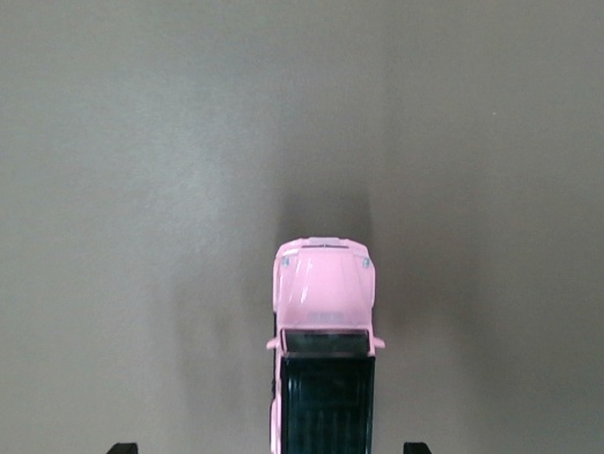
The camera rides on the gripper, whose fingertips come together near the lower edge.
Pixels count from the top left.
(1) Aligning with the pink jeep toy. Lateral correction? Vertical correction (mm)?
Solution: right 21 / up 34
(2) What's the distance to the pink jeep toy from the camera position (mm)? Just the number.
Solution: 191
